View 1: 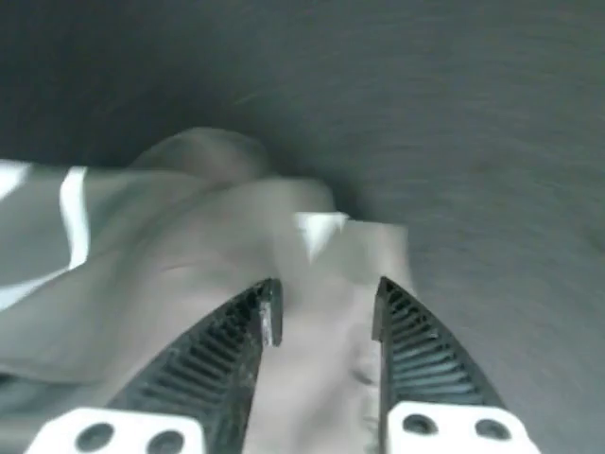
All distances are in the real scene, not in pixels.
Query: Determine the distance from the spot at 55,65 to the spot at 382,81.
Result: 11.7 centimetres
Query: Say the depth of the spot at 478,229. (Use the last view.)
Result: 16.7 centimetres
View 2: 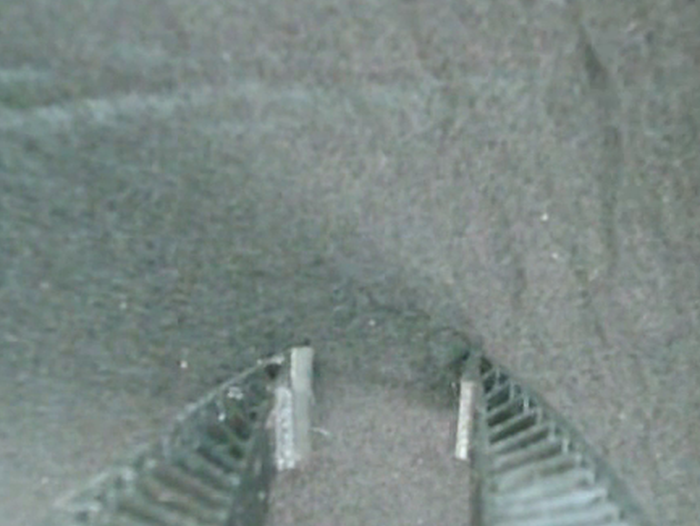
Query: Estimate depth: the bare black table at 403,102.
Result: 15.5 centimetres
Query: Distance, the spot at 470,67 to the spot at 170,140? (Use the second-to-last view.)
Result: 11.3 centimetres
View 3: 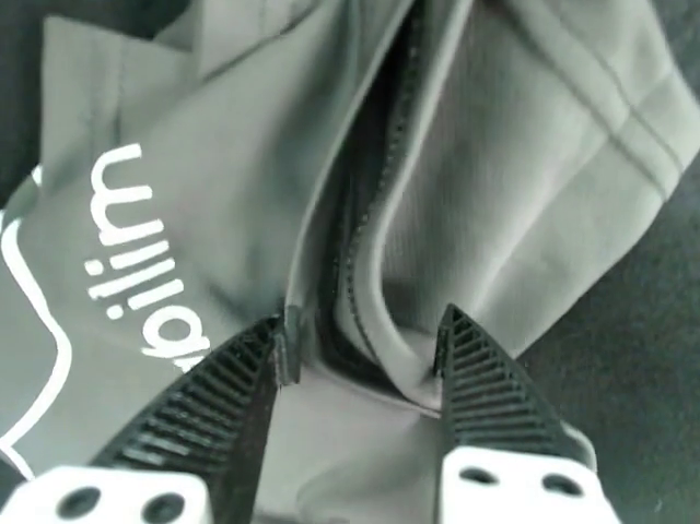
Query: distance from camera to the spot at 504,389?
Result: 10.0 centimetres
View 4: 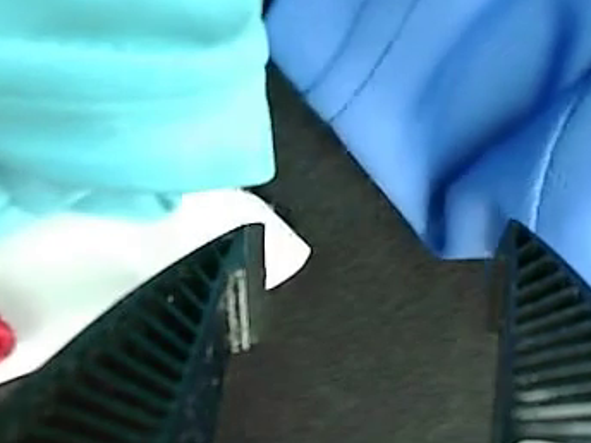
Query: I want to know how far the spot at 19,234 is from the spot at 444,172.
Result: 9.2 centimetres
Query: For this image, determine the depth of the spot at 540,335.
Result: 10.1 centimetres
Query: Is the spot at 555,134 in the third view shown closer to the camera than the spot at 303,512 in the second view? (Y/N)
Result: Y
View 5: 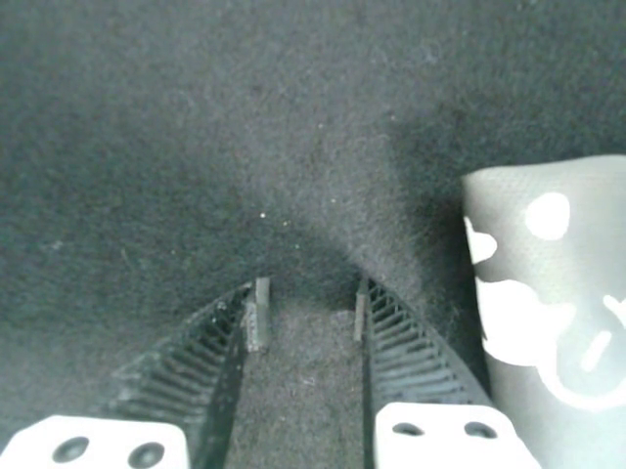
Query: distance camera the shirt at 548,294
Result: 13.0 centimetres
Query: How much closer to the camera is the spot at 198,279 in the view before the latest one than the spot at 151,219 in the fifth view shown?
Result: 3.6 centimetres
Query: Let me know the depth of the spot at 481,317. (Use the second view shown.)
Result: 15.9 centimetres
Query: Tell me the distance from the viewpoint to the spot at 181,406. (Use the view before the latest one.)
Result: 9.8 centimetres
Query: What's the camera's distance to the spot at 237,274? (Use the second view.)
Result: 16.2 centimetres
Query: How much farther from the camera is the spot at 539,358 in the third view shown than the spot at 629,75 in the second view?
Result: 2.4 centimetres
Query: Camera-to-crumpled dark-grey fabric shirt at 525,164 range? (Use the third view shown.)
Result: 14.6 centimetres
